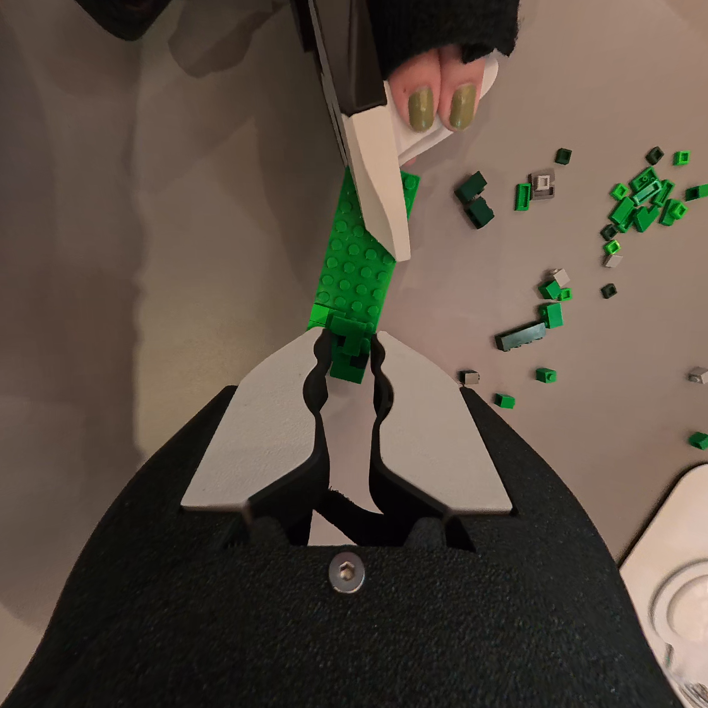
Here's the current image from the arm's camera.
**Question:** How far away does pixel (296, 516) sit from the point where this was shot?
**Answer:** 0.073 metres or so.

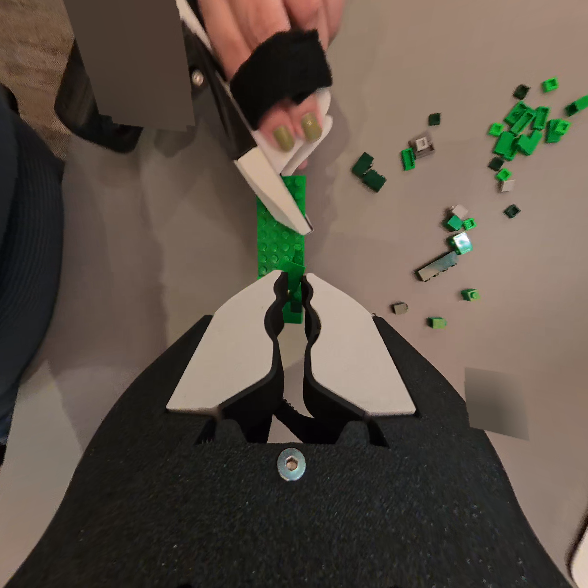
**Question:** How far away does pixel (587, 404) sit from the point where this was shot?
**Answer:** 0.204 metres or so.

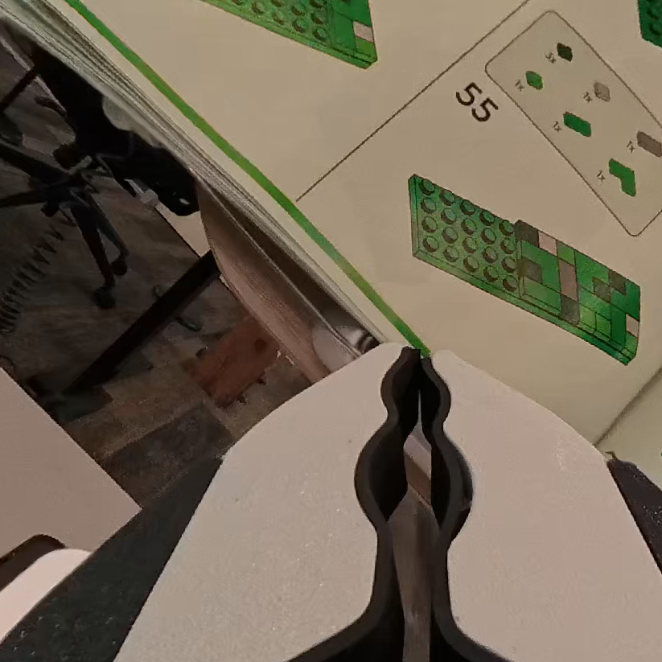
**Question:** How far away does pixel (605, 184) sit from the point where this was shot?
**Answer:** 0.154 metres or so.

